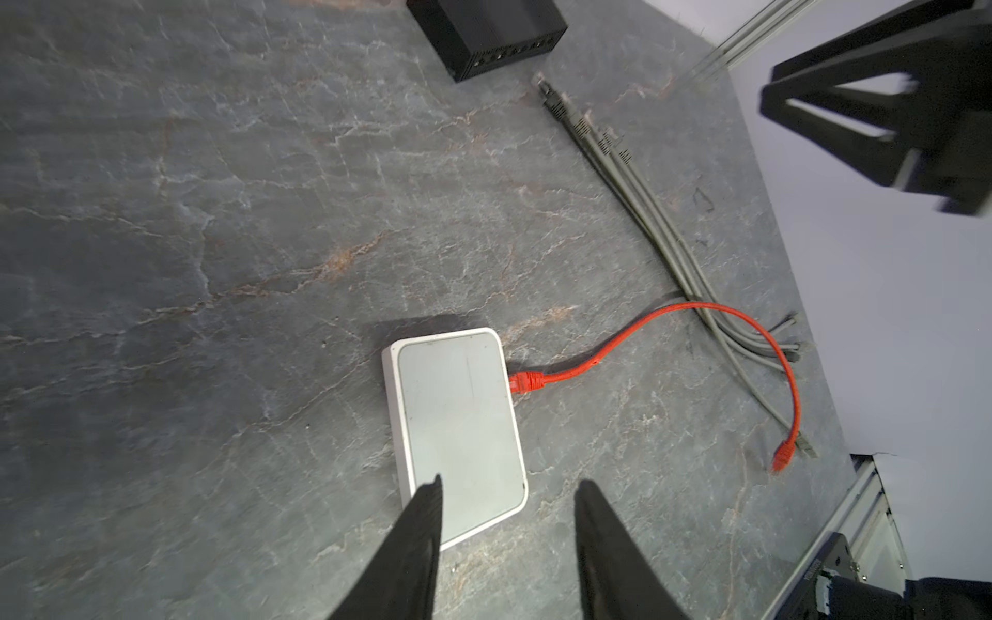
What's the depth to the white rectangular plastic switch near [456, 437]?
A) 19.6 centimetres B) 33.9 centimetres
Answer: A
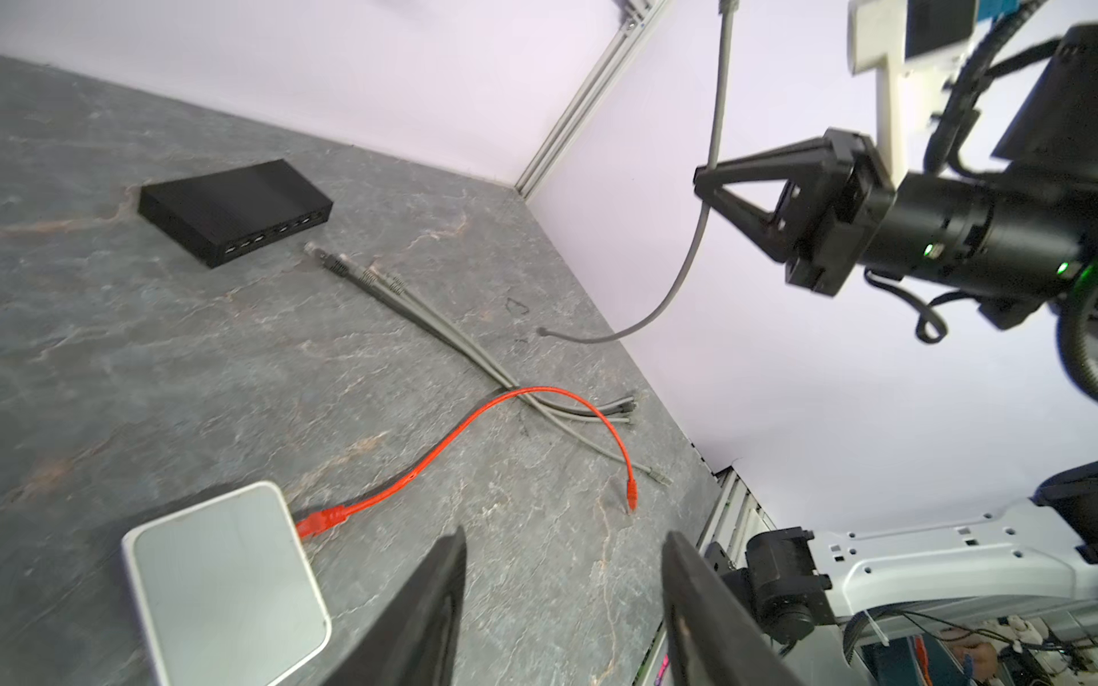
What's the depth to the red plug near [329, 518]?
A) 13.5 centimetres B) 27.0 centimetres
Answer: B
